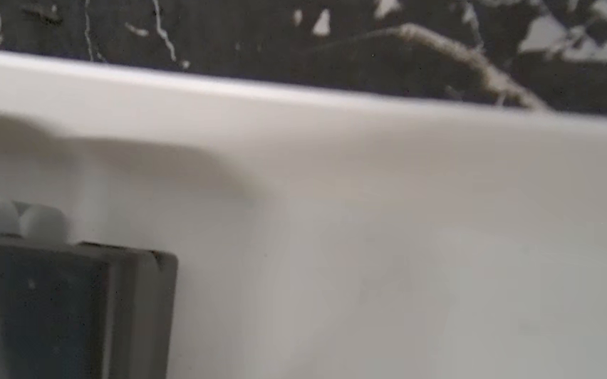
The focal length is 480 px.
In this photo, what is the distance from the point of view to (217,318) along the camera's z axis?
0.309ft

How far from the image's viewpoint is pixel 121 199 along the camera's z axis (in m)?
0.099

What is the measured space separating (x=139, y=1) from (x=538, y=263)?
0.091m

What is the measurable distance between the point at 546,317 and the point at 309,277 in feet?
0.131

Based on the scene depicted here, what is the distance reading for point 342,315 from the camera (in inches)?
3.69

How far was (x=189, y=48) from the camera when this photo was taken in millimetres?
105

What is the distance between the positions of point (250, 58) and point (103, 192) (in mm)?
40

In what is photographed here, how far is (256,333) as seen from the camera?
3.69 inches

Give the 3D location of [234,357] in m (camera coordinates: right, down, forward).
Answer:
(-0.014, 0.031, 0.093)

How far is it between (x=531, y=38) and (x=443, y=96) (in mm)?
16

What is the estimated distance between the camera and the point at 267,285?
0.312 feet

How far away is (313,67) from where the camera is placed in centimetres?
10.3

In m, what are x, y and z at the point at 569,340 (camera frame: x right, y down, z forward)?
(0.044, 0.025, 0.092)

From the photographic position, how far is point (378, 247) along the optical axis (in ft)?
0.313
